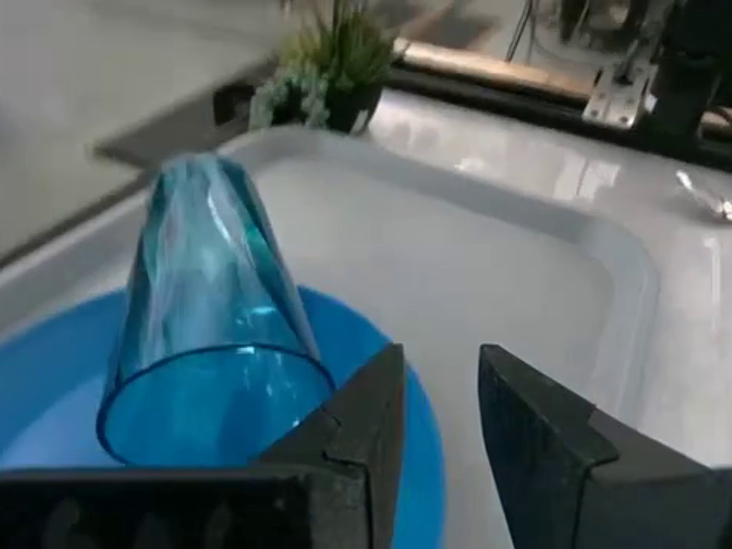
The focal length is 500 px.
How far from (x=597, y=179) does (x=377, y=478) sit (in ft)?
1.488

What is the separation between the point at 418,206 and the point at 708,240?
9.62 inches

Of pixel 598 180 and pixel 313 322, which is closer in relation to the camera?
pixel 313 322

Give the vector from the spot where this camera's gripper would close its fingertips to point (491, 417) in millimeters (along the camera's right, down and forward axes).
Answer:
(7, 7, -17)

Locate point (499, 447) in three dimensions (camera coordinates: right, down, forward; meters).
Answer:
(0.024, 0.032, 0.088)

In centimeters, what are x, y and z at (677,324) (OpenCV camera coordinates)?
(21.5, 3.4, 32.6)

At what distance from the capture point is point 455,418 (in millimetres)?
280

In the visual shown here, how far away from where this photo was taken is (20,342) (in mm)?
291

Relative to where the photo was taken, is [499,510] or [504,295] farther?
[504,295]

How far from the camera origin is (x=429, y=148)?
468mm

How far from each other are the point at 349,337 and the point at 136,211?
183mm

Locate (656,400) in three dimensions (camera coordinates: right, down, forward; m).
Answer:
(0.175, 0.076, 0.284)

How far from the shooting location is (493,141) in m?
0.489

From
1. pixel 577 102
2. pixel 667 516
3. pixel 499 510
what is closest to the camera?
pixel 667 516

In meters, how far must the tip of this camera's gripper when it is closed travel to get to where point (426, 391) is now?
0.191

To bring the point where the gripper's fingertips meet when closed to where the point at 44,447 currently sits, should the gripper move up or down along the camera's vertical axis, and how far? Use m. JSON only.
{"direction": "down", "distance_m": 0.069}

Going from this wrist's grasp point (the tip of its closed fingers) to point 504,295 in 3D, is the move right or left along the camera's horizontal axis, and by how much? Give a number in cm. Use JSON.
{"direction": "right", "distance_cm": 7.8}

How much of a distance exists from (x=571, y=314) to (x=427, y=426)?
13.9cm

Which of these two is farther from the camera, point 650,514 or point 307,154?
point 307,154

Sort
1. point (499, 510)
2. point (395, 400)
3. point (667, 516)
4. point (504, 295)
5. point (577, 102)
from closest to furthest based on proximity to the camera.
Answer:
point (667, 516) → point (395, 400) → point (499, 510) → point (504, 295) → point (577, 102)

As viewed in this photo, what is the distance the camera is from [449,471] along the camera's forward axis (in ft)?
0.845

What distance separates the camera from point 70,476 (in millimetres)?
36

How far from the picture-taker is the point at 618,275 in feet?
1.099

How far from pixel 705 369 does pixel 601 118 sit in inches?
11.18

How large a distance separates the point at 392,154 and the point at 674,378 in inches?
10.22

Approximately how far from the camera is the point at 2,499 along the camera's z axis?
37mm

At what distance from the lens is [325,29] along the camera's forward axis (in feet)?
1.355
